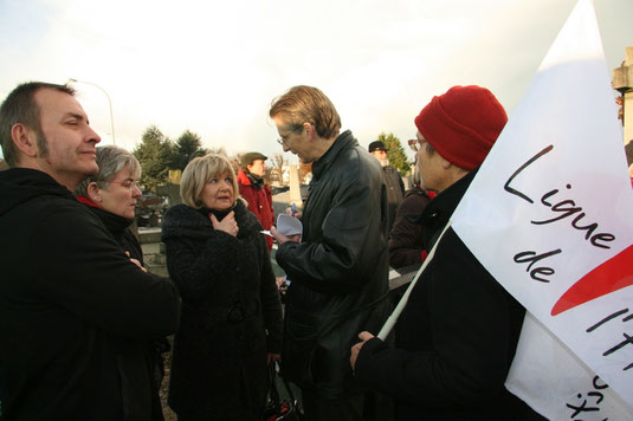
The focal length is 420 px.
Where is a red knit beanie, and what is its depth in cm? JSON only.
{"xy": [463, 124], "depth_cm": 117.1}
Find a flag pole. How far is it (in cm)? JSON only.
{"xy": [409, 289], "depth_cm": 115.7}
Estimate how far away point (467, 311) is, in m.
0.941
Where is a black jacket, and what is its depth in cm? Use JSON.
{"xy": [336, 269], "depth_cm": 144.8}
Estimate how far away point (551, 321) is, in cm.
90.0
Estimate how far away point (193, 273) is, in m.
1.654
